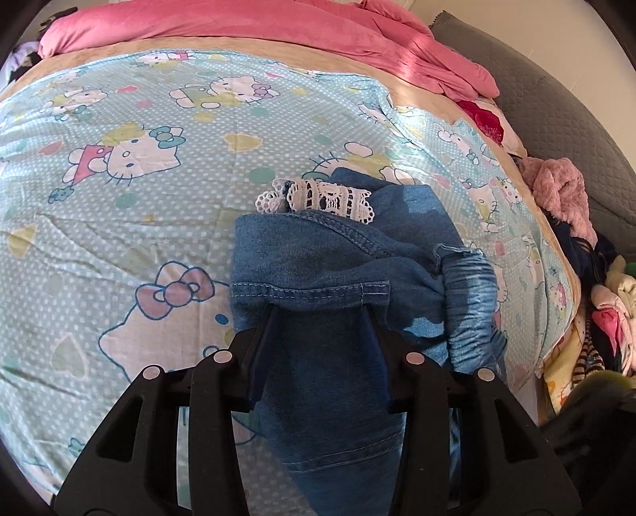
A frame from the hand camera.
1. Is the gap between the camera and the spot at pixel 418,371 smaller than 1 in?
no
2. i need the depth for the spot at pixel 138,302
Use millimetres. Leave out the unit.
104
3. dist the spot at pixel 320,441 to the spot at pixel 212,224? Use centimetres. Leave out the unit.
13.7
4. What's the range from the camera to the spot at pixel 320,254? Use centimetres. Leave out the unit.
11.5
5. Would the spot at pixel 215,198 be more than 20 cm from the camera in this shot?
no
